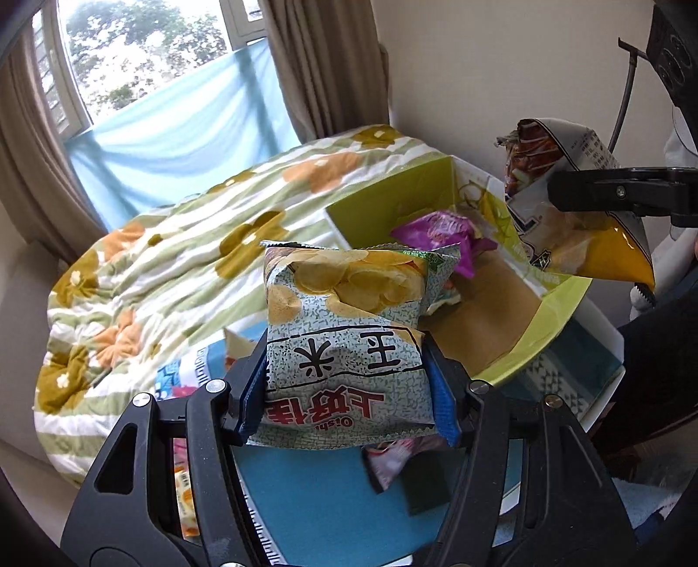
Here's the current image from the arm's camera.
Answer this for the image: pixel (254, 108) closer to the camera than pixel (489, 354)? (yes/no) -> No.
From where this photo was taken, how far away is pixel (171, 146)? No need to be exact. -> Somewhere near 42 inches.
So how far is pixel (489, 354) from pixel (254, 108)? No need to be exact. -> My estimate is 57 inches.
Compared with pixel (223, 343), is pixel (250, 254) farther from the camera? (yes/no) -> Yes.
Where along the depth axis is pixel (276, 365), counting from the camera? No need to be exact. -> Roughly 3 inches from the viewpoint.
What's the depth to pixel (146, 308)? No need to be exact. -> Pixel (146, 308) sits about 28 inches away.
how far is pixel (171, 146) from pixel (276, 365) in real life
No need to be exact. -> It comes to 58 inches.
